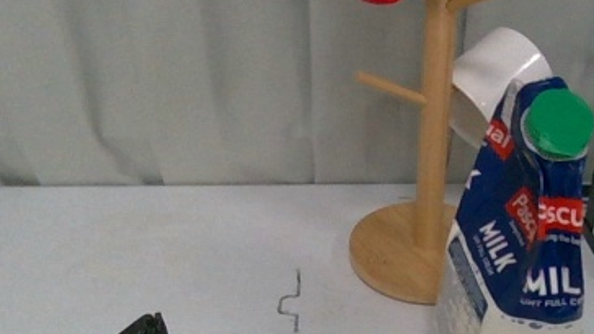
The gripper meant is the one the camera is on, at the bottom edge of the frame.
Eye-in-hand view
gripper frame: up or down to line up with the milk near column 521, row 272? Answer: down
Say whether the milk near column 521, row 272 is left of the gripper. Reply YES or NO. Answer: NO
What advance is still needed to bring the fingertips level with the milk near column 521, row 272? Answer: roughly 0.167m
